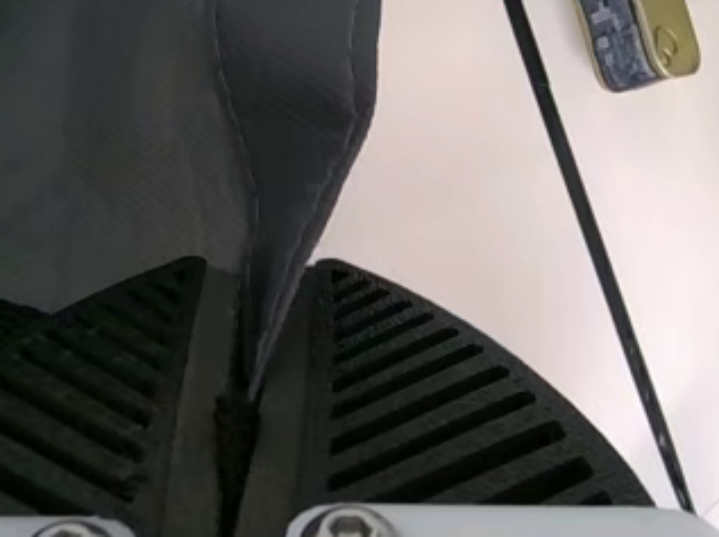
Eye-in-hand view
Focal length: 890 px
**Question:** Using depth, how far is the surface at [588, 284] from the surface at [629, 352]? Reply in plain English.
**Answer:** The Euclidean distance from the surface at [588, 284] to the surface at [629, 352] measures 5.7 cm.

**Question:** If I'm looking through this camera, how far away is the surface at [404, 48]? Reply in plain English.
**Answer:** Along the camera's viewing axis, the surface at [404, 48] is 50.6 cm out.

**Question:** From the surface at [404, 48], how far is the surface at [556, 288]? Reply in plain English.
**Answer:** A string stretched from the surface at [404, 48] to the surface at [556, 288] would measure 17.7 cm.

